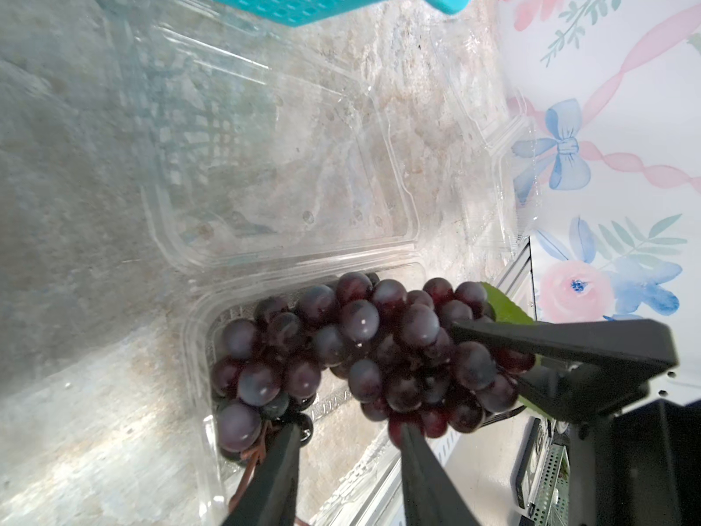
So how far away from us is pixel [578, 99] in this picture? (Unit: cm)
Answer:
48.1 centimeters
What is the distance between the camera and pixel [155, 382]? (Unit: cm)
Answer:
14.7 centimeters
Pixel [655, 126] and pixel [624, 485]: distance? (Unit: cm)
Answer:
54.7 centimeters
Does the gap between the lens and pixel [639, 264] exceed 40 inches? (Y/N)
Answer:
N
